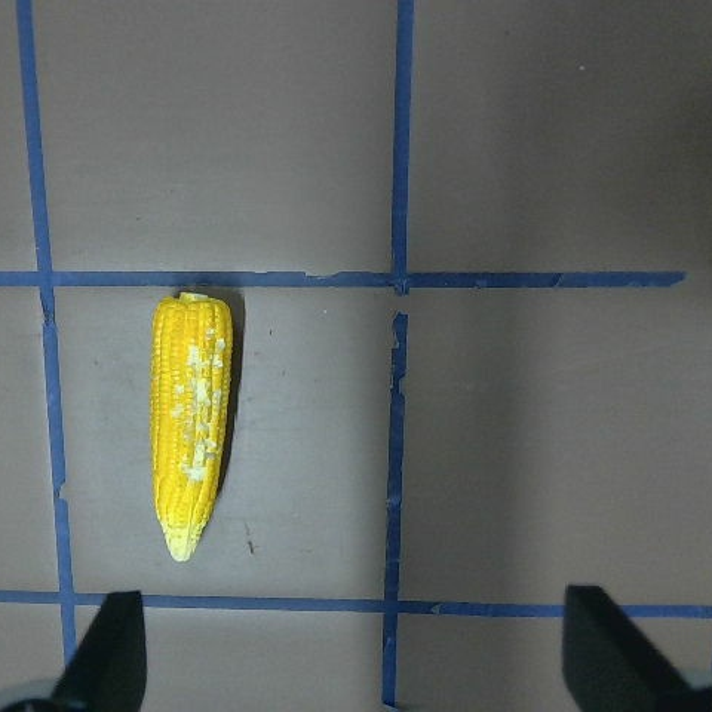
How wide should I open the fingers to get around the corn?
roughly 0.05 meters
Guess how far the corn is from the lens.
roughly 0.43 meters
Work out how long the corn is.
roughly 0.18 meters
